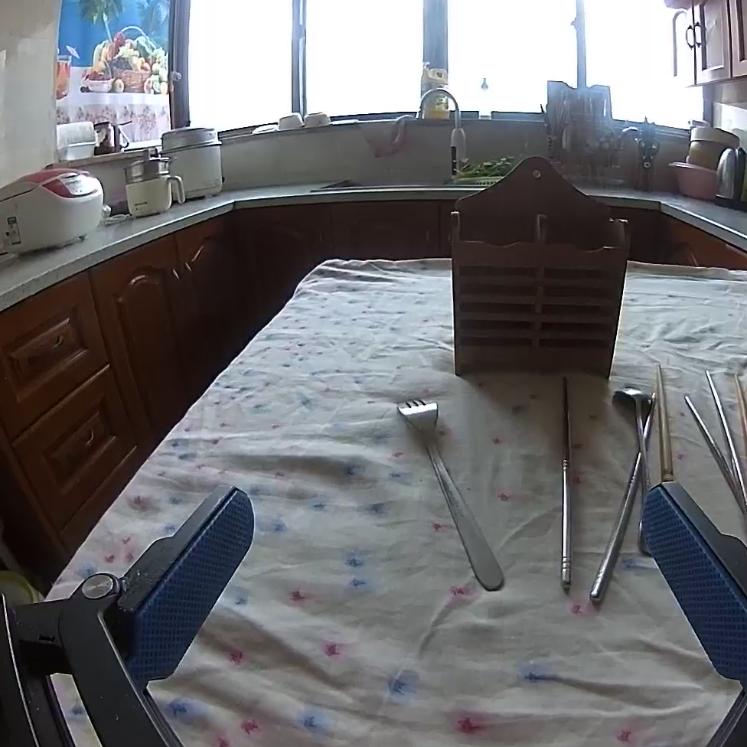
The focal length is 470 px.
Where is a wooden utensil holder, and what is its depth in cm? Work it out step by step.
Position in the image: (537, 254)
Edge pixels: (452, 266), (625, 268)
Size in pixels = √((625 - 452)² + (268 - 266)²) = 173 px
Real size ≈ 14.3 cm
Distance from the camera = focal length · real size / size in pixels = 470 · 14.3 / 173 = 38.8 cm
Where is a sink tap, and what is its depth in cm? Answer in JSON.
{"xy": [439, 92], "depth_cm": 168.2}
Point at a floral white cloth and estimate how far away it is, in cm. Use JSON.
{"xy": [354, 693], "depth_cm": 15.3}
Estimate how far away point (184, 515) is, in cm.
24.4
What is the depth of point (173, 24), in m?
1.696
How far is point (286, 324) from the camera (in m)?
0.520
